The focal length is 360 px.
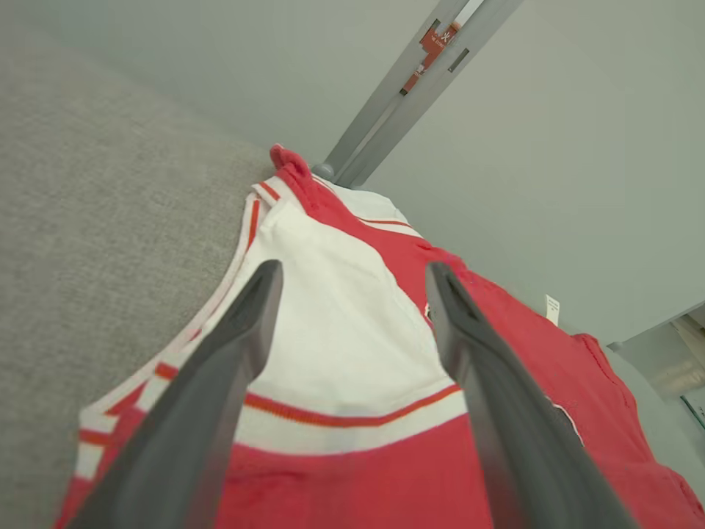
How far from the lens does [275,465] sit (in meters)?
0.122

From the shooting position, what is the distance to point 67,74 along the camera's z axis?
19.6 centimetres

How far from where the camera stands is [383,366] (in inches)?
6.89

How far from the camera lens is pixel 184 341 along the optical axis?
137 millimetres

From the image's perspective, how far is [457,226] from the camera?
704 millimetres

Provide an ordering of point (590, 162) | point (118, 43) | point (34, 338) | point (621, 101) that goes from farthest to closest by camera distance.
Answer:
point (590, 162) > point (621, 101) > point (118, 43) > point (34, 338)

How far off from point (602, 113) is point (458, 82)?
24.1 centimetres

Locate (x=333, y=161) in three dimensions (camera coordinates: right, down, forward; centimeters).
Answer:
(-3.3, -17.5, 60.1)

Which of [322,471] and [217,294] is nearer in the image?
[322,471]

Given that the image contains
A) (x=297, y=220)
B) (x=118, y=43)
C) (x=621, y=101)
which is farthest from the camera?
(x=621, y=101)

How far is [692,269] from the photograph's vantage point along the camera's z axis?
828 millimetres

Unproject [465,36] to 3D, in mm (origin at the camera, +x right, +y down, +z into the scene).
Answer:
(151, -306, 470)

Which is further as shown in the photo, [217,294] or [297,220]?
[297,220]

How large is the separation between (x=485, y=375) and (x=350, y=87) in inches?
20.77

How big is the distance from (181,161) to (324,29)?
0.368 m

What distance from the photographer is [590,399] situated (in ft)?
1.057

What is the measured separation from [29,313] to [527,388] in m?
0.145

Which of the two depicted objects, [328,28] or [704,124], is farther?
[704,124]

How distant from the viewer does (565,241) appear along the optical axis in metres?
0.744

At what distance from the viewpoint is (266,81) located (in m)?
0.505

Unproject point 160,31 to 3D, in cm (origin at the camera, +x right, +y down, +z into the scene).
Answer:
(-25.5, -31.1, 45.2)

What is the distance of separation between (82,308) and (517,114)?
0.602 meters

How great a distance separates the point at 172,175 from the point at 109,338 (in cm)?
10.1
